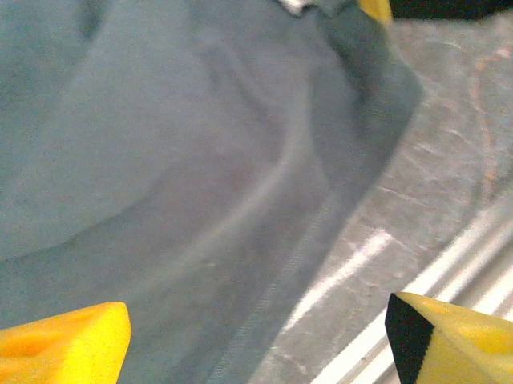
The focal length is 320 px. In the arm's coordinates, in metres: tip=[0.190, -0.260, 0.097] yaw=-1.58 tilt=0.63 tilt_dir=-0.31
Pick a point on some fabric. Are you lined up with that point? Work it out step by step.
Fabric: pixel (195, 144)
Where the gripper would land if lowered straight down: (225, 275)
Error right in the picture ≈ -0.018 m
Error up in the picture ≈ 0.076 m
Picture right, in the arm's axes = (cos(yaw), sin(yaw)) = (cos(-1.58), sin(-1.58)) = (-0.009, -1.000)
Picture up, in the arm's axes = (-sin(yaw), cos(yaw)) = (1.000, -0.009)
Move = error right * picture right + error up * picture up = -0.018 * (-0.009, -1.000) + 0.076 * (1.000, -0.009) = (0.076, 0.017) m
Goal = tip + move = (0.190, -0.260) + (0.076, 0.017) = (0.266, -0.243) m
Distance to move = sqrt(0.076^2 + 0.017^2) = 0.078 m
Lined up (within 0.02 m)? 0.078 >= 0.02, so no
